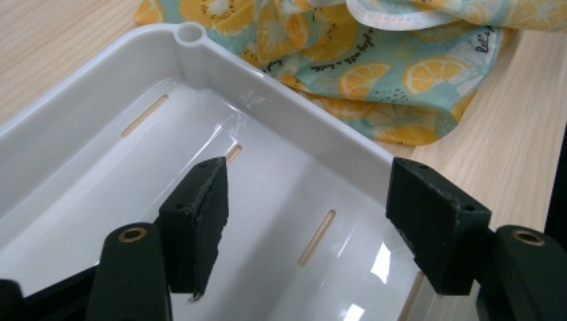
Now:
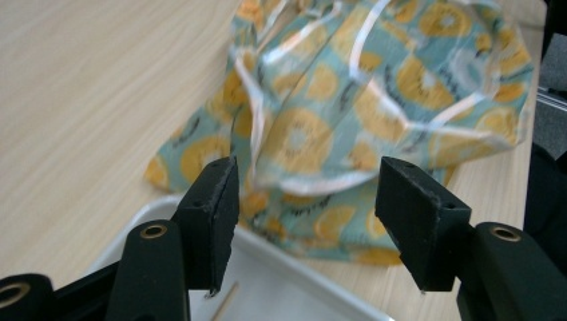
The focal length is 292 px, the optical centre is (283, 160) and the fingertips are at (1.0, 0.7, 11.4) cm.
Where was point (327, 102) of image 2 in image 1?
out of view
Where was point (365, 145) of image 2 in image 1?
out of view
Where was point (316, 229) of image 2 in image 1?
[341, 83]
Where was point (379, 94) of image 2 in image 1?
out of view
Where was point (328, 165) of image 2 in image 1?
out of view
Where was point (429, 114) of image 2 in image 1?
out of view
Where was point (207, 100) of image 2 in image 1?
out of view
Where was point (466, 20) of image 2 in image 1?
out of view
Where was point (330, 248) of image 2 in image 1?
[352, 118]
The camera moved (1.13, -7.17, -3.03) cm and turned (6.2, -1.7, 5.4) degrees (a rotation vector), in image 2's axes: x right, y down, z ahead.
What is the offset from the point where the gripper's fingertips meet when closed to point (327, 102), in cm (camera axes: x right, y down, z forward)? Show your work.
In image 1: out of view, so can't triangulate
Depth ≈ 19.6 cm
Right of the camera = (x - centre x) · depth / focal length = (327 - 283) · 19.6 / 292 = 3.0 cm
Down from the camera = (y - centre y) · depth / focal length = (102 - 160) · 19.6 / 292 = -3.9 cm
Offset = (right, down, depth) - fingertips = (3.0, -3.9, 19.6) - (1.0, 0.7, 11.4) = (2.0, -4.6, 8.2) cm
Between the fingers? no
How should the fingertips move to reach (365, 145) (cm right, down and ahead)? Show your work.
In image 1: out of view, so can't triangulate
Depth ≈ 18.5 cm
Right of the camera = (x - centre x) · depth / focal length = (365 - 283) · 18.5 / 292 = 5.2 cm
Down from the camera = (y - centre y) · depth / focal length = (145 - 160) · 18.5 / 292 = -1.0 cm
Offset = (right, down, depth) - fingertips = (5.2, -1.0, 18.5) - (1.0, 0.7, 11.4) = (4.2, -1.7, 7.1) cm
Between the fingers? no
